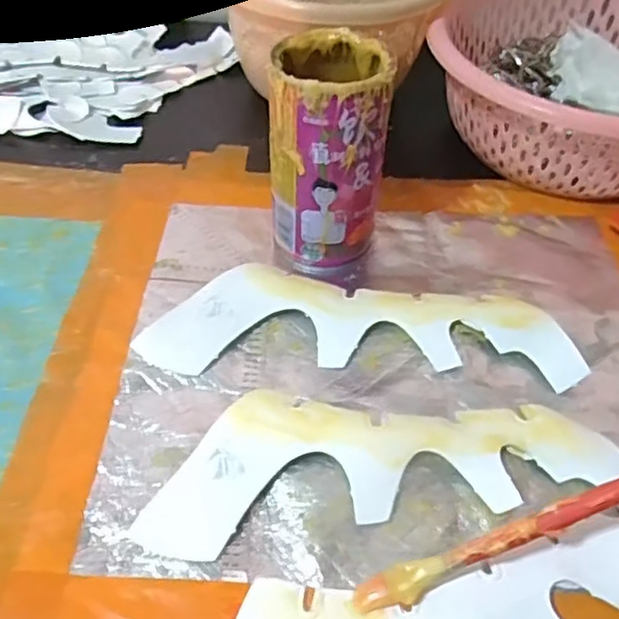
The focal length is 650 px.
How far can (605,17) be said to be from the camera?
52.2 centimetres

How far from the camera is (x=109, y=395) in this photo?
1.049ft

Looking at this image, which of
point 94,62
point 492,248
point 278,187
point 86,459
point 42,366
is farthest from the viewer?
point 94,62

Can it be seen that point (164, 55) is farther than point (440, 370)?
Yes

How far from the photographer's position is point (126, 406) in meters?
0.317

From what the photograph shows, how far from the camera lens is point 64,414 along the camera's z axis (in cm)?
31.0

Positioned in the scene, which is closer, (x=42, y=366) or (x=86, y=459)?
(x=86, y=459)

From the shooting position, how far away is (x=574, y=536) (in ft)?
0.926

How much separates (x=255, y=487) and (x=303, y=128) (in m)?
0.177

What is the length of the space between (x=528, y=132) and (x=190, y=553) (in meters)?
0.321

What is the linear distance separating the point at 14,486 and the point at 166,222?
7.48 inches

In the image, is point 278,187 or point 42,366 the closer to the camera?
point 42,366

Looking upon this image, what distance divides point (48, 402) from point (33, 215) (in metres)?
0.151

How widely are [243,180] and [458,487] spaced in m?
0.256

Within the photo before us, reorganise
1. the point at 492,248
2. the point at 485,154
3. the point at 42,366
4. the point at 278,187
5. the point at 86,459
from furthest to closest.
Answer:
the point at 485,154
the point at 492,248
the point at 278,187
the point at 42,366
the point at 86,459

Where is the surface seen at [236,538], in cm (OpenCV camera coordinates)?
(-3.1, 9.8, 27.6)

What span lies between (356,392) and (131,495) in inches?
4.75

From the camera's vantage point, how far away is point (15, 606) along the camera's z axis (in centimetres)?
25.2

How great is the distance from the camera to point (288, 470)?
298 mm

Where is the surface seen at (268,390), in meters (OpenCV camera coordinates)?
(-0.021, 0.041, 0.328)

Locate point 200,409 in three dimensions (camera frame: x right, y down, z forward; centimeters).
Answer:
(-5.4, 5.0, 32.1)

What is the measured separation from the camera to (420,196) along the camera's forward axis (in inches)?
17.64

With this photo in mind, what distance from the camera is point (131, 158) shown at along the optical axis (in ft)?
1.511
